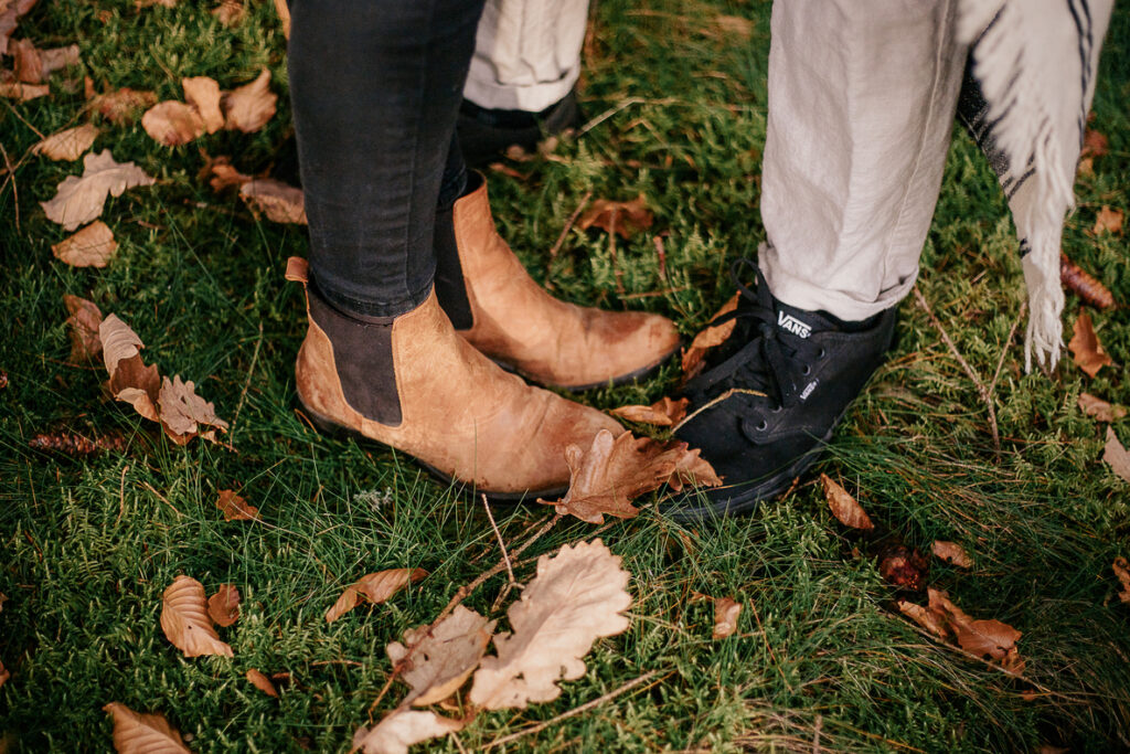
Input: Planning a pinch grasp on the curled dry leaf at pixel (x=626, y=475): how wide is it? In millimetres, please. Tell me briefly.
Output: It's about 59 mm across.
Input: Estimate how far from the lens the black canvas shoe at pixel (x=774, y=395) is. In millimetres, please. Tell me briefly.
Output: I'd estimate 733 mm.
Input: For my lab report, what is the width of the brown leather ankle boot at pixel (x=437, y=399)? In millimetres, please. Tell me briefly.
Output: Just about 86 mm.
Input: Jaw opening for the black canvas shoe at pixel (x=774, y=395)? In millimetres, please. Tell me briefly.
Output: Just about 102 mm.
